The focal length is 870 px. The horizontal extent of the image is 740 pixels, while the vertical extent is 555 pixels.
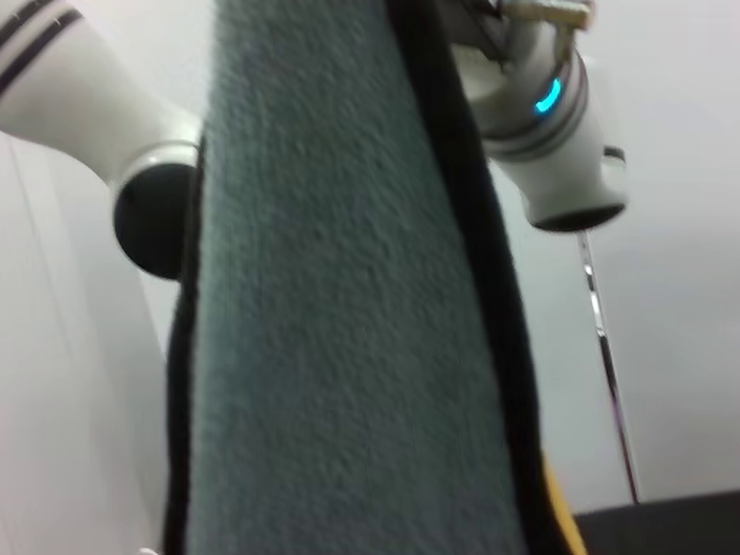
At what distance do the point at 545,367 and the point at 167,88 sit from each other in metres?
0.40

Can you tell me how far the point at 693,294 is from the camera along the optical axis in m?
0.69

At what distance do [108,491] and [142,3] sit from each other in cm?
213.6

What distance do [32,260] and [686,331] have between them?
80.45 inches

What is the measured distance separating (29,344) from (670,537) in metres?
2.01

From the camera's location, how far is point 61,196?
253.0 cm

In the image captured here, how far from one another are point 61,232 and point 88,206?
16.3 centimetres

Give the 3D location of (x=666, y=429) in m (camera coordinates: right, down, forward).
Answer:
(0.240, 0.123, 0.706)

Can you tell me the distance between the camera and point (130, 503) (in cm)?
272.2

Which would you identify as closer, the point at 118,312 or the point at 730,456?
the point at 730,456

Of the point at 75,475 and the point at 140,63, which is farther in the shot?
the point at 75,475

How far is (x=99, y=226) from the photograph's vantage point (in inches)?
105.65

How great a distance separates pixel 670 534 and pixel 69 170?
90.05 inches

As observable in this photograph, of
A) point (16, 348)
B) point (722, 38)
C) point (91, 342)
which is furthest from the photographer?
point (91, 342)

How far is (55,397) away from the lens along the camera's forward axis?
2390 mm

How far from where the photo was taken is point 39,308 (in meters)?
2.37

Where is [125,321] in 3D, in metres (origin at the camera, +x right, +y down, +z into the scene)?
(-0.776, 0.140, 2.775)

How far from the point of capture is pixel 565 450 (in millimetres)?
724

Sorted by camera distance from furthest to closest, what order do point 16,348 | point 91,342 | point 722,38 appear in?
point 91,342 → point 16,348 → point 722,38

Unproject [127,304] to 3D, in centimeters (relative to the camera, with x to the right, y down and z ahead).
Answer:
(-77.3, 8.5, 278.3)

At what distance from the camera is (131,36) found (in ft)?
2.47

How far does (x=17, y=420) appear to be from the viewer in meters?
2.23

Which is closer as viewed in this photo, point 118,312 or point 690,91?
point 690,91
